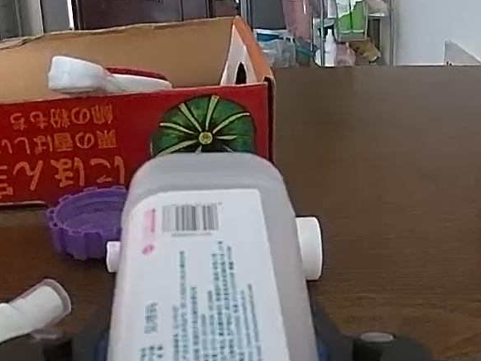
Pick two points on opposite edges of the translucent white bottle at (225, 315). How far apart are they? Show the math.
True span: about 3.4 cm
Opposite edges: (113, 315), (310, 315)
Span in the image = 310 - 113 = 197 px
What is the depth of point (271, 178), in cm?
13.6
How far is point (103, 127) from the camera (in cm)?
33.5
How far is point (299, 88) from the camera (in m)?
0.567
